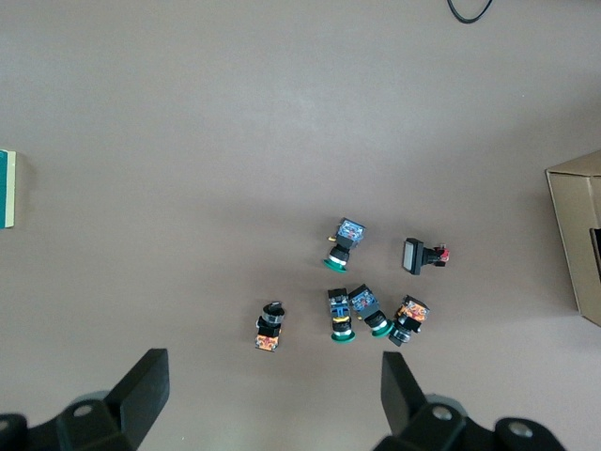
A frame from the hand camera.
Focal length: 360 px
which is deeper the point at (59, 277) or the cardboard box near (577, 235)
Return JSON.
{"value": "point at (59, 277)"}
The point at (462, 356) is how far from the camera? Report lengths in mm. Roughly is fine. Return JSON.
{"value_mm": 592}
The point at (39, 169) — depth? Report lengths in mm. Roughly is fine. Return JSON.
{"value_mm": 561}
